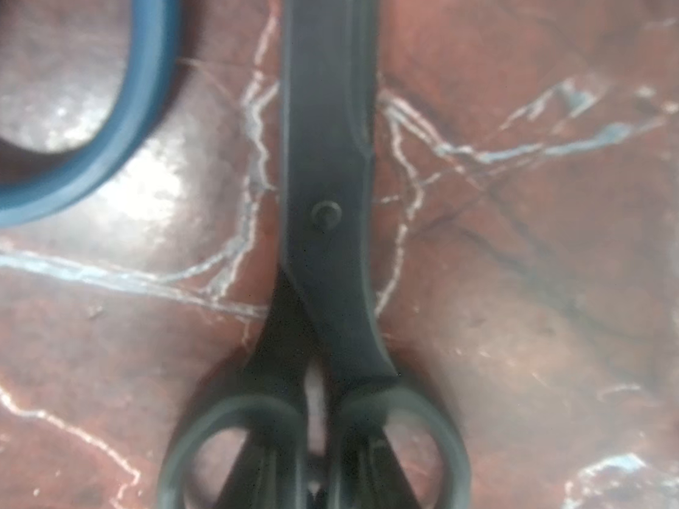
1. Which object lies further away from the lens, point <288, 488> or point <429, 87>?
Point <288, 488>.
2. depth of point <588, 453>
Give it in centimetres. Roughly is fine. Say it as you would aloud.
Twelve centimetres.
3. What's the depth of point <529, 71> in this frame in centimetres? Roughly is fine. Say it as you would aloud.
Seven centimetres.
4. Taking depth into account, what's the distance between point <288, 488> and point <86, 367> in centimetres? Roughly is fine. Say it as you would aloud.
Five centimetres.
